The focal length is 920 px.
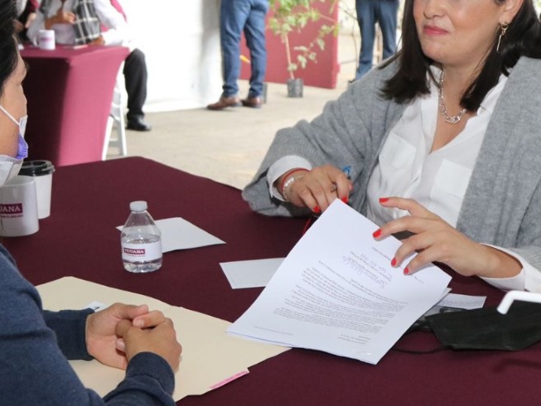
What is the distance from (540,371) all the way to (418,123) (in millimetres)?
848

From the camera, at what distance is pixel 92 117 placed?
15.8ft

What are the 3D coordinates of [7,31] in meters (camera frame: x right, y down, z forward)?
(-0.27, -0.18, 0.94)

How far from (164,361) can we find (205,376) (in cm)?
8

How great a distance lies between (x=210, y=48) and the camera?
7.87 m

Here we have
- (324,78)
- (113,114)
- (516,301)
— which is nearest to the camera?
(516,301)

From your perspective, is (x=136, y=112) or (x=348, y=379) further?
(x=136, y=112)

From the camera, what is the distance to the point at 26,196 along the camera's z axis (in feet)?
5.40

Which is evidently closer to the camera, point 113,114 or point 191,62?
point 113,114

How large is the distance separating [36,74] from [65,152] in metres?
0.44

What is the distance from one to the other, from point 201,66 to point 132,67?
3.42 ft

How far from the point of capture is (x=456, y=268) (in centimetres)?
137

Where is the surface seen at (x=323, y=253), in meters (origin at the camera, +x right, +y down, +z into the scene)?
(0.08, 0.08, 1.38)

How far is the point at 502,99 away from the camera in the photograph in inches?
66.6

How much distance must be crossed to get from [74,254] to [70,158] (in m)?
3.21

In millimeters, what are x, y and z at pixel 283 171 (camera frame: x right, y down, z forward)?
(25, -60, 1779)

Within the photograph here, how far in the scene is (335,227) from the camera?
1405 mm

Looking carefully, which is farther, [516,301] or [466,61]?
[466,61]

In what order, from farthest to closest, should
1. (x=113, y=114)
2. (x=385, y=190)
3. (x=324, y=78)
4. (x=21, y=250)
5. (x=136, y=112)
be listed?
1. (x=324, y=78)
2. (x=136, y=112)
3. (x=113, y=114)
4. (x=385, y=190)
5. (x=21, y=250)

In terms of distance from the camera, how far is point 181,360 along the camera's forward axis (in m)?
1.14

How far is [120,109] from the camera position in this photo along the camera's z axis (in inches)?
225

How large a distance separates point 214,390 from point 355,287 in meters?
0.33

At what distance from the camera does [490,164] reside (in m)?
1.65
